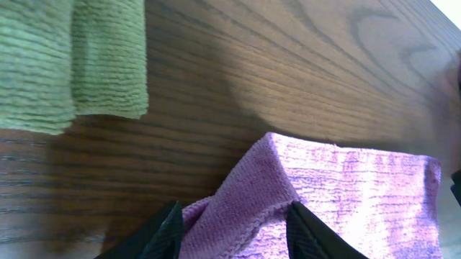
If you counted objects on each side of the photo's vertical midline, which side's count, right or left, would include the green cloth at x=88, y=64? left
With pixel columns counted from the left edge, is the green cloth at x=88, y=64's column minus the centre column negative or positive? negative
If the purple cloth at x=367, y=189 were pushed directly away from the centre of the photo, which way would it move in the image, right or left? right
